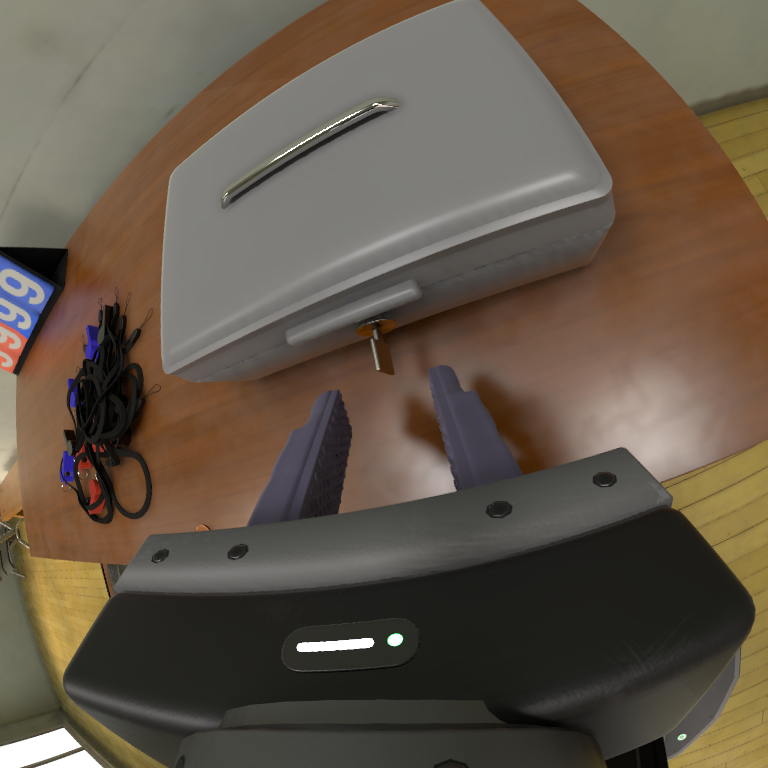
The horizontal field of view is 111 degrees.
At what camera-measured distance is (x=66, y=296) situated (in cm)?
50.9

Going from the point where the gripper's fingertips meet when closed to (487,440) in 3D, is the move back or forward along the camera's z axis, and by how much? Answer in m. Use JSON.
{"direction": "back", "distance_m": 0.077}

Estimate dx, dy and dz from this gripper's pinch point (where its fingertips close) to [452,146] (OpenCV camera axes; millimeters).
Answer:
(25, -103, -48)

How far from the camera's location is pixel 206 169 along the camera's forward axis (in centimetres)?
21.0

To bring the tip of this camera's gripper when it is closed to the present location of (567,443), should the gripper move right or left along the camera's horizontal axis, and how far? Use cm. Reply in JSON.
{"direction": "right", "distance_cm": 9.0}

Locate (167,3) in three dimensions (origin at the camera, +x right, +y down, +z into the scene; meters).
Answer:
(-0.296, -0.521, 0.302)

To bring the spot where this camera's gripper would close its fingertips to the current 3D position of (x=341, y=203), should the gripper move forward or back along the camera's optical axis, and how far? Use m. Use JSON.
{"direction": "back", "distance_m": 0.028}

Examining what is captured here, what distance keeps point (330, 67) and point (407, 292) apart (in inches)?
5.90

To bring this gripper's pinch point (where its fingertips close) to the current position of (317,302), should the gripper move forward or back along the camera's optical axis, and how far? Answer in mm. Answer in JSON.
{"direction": "back", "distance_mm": 20}

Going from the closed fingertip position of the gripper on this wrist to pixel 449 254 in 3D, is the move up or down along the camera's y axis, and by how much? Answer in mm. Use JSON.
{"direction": "up", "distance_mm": 58}

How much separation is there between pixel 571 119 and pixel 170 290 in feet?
0.74

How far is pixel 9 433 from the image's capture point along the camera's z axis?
53.17 inches

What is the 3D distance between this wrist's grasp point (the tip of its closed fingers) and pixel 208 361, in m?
0.10

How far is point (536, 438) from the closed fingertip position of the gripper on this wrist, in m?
0.08

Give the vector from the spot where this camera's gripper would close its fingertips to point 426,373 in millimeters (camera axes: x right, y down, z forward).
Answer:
(22, -14, 36)

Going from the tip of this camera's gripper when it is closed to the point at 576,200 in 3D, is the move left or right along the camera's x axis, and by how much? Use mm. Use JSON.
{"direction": "right", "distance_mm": 67}

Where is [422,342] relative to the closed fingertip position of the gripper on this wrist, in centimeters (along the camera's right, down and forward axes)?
(2.0, -3.2, 3.9)

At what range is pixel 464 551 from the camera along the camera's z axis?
2.29 inches

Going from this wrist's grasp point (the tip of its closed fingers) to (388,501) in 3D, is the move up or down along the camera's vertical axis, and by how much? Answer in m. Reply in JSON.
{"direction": "down", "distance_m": 0.060}

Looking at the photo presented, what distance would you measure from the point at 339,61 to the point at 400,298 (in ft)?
0.50
